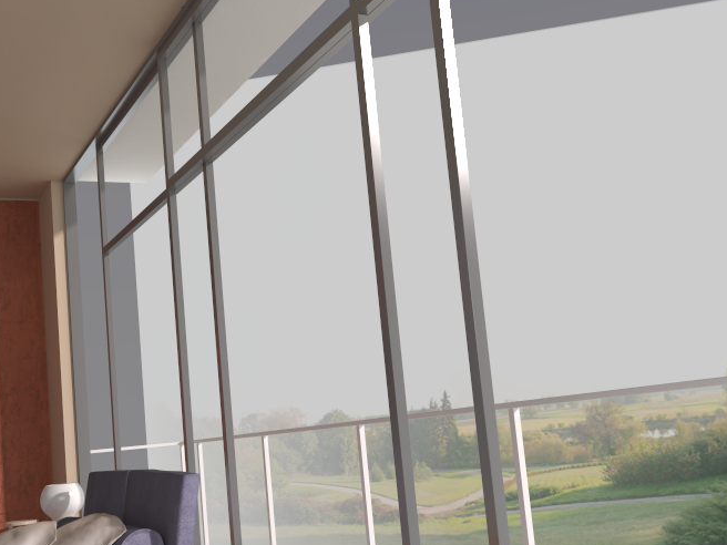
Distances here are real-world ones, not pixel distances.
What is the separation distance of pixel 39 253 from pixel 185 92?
2.71 m

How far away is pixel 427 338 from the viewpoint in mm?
23911

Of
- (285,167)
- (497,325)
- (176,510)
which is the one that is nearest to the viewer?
(176,510)

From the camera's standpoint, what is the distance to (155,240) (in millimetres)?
25830

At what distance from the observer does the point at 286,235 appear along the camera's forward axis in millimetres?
25062

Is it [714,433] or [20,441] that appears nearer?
[20,441]

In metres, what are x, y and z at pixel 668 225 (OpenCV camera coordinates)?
(7.19, -1.11, 23.02)

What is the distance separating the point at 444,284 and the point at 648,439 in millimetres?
6008

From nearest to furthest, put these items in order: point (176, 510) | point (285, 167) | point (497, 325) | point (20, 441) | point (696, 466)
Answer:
point (176, 510) < point (20, 441) < point (696, 466) < point (497, 325) < point (285, 167)

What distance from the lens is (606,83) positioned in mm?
23795

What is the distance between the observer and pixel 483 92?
24432 millimetres

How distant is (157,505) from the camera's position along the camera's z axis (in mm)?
3825

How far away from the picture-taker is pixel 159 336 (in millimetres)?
25439

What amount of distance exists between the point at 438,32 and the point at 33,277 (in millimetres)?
5916

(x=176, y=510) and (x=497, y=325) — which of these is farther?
(x=497, y=325)

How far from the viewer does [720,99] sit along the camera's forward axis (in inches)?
912

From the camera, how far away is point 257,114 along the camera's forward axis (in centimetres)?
412

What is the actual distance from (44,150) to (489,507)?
5.14 metres

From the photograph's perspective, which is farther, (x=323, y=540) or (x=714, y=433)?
(x=323, y=540)

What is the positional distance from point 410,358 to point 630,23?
31.9 ft

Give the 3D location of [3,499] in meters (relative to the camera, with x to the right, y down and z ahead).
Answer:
(-2.76, 1.74, 7.56)

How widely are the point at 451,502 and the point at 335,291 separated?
19.3 ft

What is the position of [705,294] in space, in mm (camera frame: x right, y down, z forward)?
(7931, 501, 22629)
